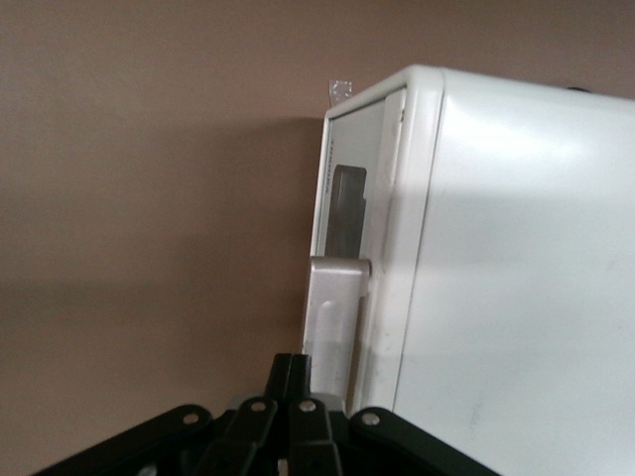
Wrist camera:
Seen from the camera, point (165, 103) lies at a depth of 0.312 m.
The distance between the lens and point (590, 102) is 0.160 m.
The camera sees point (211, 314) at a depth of 0.354 m.
